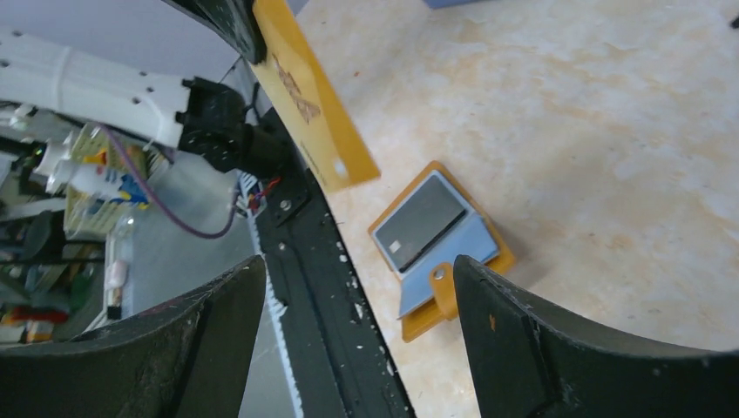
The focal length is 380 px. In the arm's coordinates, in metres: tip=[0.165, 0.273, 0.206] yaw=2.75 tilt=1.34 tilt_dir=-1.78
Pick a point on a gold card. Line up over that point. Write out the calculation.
Gold card: pixel (291, 76)
Where the gripper would land: (510, 318)
Gap right in the image ≈ -0.012 m
Gap up in the image ≈ 0.076 m
Image right, in the arm's axes = (cos(yaw), sin(yaw)) = (cos(2.75), sin(2.75)) = (-0.924, 0.382)
Image up, in the arm's axes = (-sin(yaw), cos(yaw)) = (-0.382, -0.924)
Move = gap right × image right + gap up × image up = -0.012 × (-0.924, 0.382) + 0.076 × (-0.382, -0.924) = (-0.018, -0.075) m
New position = tip + move = (0.165, 0.273) + (-0.018, -0.075) = (0.147, 0.198) m
Length of the move = √((-0.018)² + (-0.075)²) = 0.077 m
Lined up before the move (within 0.02 m)? 0.077 ≥ 0.02, so no
